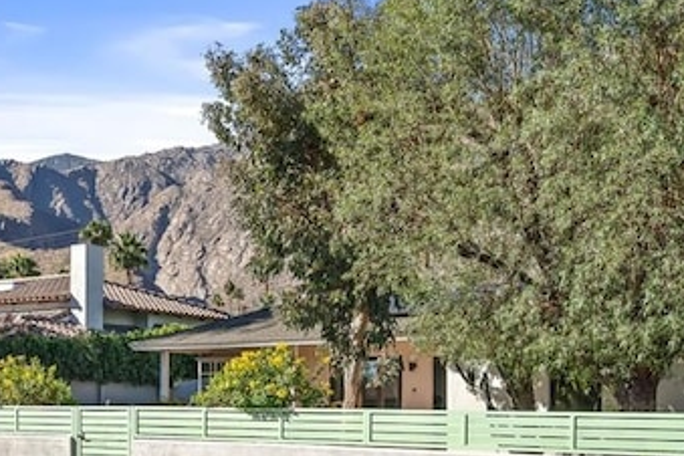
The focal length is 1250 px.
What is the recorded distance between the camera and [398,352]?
111 ft

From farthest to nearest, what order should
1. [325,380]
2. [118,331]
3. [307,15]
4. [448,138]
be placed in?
1. [118,331]
2. [325,380]
3. [307,15]
4. [448,138]

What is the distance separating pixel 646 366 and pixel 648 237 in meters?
3.04

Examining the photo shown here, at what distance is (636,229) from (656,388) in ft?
20.5

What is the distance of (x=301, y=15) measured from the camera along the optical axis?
2737 centimetres

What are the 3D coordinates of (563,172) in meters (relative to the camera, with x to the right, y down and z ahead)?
(3.37, -0.84, 19.05)

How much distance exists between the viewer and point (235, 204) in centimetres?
2847

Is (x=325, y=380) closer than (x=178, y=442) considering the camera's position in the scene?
No

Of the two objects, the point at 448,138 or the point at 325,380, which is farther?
the point at 325,380

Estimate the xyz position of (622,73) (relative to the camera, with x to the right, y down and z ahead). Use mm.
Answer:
(4182, -2301, 18748)

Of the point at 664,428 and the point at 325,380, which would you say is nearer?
the point at 664,428

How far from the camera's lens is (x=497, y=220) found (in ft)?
66.3

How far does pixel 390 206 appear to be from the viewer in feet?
71.7

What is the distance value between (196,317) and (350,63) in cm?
3074

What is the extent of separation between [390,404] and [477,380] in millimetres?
9725

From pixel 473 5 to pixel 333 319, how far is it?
1032cm

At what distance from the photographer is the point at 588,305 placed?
18729 mm

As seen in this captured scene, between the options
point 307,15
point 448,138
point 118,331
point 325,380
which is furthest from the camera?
point 118,331

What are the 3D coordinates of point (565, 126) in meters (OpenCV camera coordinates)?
(3.36, -1.53, 18.87)

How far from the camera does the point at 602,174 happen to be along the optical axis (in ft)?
61.6

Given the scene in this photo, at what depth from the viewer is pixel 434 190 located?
68.5 ft

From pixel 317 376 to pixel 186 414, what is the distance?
44.4 ft

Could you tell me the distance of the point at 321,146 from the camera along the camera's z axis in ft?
88.9
